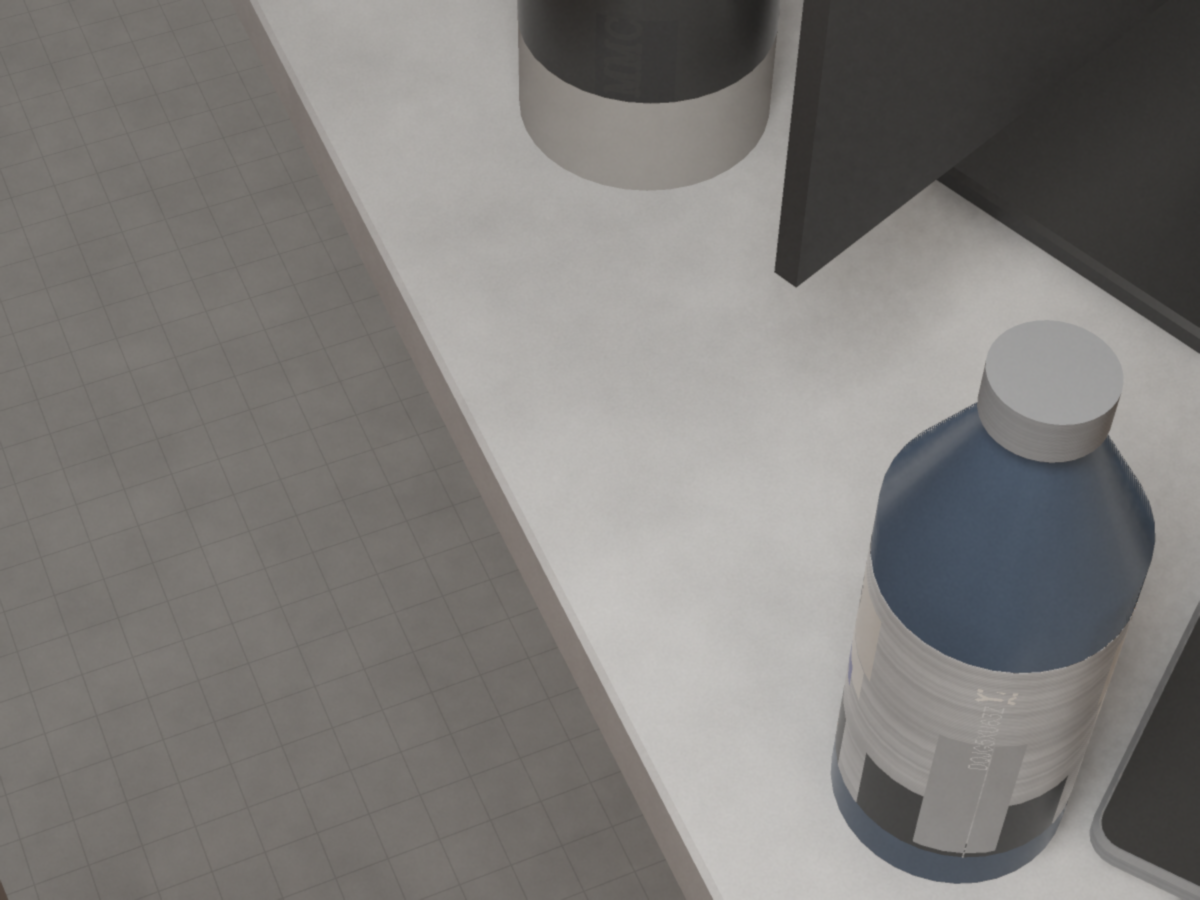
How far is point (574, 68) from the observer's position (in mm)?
743

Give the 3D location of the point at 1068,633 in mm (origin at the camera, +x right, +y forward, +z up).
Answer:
(107, 523, -42)

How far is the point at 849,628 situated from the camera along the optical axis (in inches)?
26.24

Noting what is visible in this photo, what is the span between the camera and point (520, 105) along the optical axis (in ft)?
2.609

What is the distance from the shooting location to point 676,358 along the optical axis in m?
0.730

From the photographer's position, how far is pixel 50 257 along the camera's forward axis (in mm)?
1754

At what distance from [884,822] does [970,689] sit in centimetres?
7.7

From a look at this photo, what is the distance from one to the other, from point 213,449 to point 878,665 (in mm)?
1131

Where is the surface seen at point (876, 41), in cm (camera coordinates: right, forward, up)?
(6.8, 56.5, 10.1)

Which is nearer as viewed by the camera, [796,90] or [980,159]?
[796,90]

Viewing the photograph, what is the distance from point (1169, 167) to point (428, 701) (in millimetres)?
841

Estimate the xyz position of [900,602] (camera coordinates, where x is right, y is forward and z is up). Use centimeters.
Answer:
(7.1, 53.8, -3.6)

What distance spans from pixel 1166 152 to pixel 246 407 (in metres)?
0.997

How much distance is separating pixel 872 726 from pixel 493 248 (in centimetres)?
24.6

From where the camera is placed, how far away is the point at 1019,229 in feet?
2.498

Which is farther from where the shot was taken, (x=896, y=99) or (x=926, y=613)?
(x=896, y=99)

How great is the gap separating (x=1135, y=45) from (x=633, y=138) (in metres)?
0.190

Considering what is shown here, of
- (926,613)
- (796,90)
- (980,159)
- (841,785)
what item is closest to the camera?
(926,613)

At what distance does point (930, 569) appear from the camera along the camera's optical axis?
1.721 feet

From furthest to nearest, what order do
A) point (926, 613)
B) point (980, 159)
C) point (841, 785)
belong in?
1. point (980, 159)
2. point (841, 785)
3. point (926, 613)

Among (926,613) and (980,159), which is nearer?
(926,613)

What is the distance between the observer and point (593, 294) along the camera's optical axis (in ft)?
2.449

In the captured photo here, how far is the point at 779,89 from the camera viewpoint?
80.8 cm
